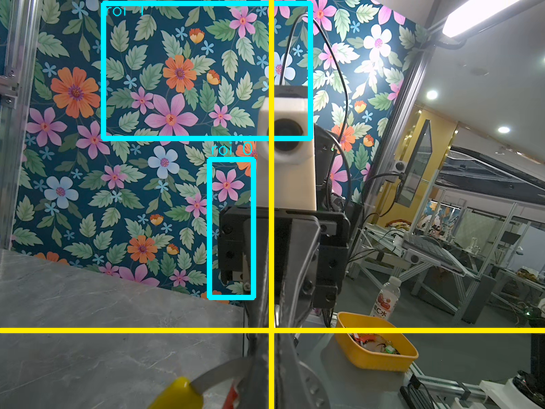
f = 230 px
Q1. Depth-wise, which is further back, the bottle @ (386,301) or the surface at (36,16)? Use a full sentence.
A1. Of the bottle @ (386,301) and the surface at (36,16), the more remote from the camera is the bottle @ (386,301).

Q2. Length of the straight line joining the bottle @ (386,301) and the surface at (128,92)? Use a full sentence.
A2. The distance separating the bottle @ (386,301) and the surface at (128,92) is roughly 41.7 inches.

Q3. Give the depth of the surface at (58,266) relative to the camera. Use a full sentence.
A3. The distance between the lens and the surface at (58,266) is 25.1 inches.

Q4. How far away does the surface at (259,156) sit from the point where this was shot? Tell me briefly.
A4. The camera depth at the surface at (259,156) is 6.2 inches.

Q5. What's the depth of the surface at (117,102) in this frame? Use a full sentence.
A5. The surface at (117,102) lies at roughly 25.5 inches from the camera.

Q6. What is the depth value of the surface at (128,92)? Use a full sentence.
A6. In this image, the depth of the surface at (128,92) is roughly 25.4 inches.

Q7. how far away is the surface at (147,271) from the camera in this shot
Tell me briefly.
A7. The camera depth at the surface at (147,271) is 29.5 inches.

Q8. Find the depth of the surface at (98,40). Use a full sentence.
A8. Looking through the camera, the surface at (98,40) is about 24.2 inches away.

